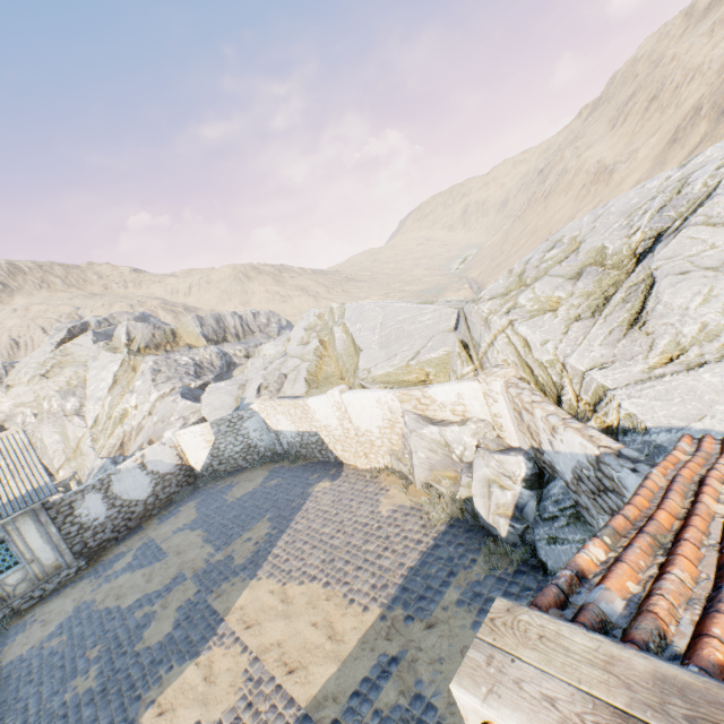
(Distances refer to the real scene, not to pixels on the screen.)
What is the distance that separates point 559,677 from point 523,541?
715 centimetres

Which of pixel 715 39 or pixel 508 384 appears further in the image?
pixel 715 39

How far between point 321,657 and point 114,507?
573 inches

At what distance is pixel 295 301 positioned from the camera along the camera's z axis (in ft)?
258

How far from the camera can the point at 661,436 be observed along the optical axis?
5.30 meters

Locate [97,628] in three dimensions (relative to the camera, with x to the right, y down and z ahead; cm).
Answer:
(-784, 791, 1074)

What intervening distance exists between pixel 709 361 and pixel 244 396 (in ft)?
65.1

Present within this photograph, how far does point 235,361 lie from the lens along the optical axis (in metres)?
36.2

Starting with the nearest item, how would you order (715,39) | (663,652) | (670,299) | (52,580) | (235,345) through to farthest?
(663,652)
(670,299)
(52,580)
(235,345)
(715,39)

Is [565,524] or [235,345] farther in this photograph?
[235,345]

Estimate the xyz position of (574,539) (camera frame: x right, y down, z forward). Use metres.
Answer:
(3.69, 3.08, 6.30)

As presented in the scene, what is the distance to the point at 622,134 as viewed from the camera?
61594 millimetres

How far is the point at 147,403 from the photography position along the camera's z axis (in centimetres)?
2736

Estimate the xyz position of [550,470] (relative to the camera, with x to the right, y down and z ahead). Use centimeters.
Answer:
(364, 209, 700)

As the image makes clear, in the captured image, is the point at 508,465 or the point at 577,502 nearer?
the point at 577,502

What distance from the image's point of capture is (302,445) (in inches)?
667

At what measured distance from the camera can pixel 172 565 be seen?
12.6 metres

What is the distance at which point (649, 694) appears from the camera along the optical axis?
117 centimetres

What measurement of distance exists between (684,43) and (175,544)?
101754 mm

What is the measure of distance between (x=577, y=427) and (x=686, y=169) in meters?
10.5

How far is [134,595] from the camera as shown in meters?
11.7

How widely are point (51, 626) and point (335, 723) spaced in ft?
38.9

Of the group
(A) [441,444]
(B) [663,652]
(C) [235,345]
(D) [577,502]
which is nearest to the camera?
(B) [663,652]
